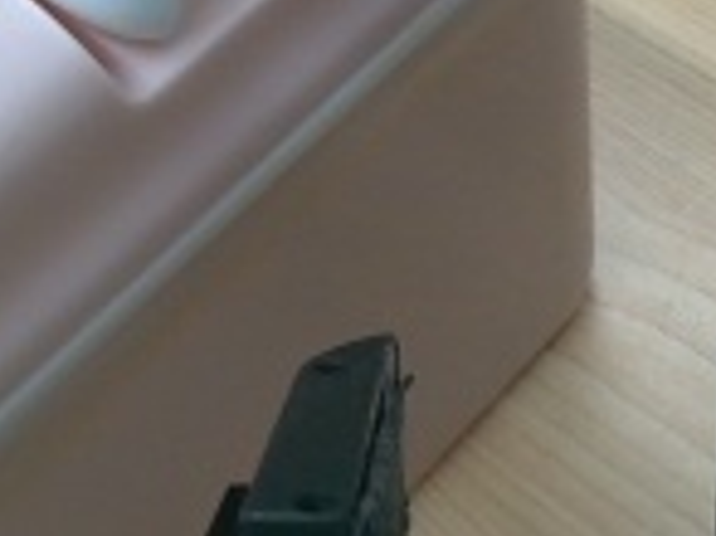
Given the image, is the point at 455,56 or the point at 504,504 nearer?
the point at 455,56

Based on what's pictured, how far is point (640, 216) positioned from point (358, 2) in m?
0.152

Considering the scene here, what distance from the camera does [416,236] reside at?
0.540ft

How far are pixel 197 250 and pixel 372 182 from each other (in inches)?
1.18

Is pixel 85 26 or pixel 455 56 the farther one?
pixel 455 56

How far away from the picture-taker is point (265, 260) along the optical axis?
13.8cm

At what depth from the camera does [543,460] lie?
0.769ft

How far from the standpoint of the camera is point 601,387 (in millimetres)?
240

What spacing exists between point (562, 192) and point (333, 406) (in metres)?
0.118

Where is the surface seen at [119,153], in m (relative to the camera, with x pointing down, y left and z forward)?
(-0.012, 0.025, 0.116)

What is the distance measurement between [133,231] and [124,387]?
22 mm

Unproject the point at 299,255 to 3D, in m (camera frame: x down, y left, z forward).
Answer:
(-0.001, 0.007, 0.143)

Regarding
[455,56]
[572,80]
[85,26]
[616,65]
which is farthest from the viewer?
[616,65]

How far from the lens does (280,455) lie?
0.267 feet

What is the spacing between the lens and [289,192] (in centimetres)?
13.2

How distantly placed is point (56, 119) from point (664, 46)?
8.32 inches

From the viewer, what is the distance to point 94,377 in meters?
0.125

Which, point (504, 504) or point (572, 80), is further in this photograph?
point (504, 504)

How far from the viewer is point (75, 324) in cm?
11.9

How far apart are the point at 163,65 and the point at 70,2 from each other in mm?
11

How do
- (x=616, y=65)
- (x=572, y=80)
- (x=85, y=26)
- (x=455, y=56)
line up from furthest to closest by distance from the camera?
1. (x=616, y=65)
2. (x=572, y=80)
3. (x=455, y=56)
4. (x=85, y=26)

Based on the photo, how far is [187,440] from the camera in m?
0.150

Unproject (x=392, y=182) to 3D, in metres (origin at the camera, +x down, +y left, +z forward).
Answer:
(-0.012, -0.005, 0.149)
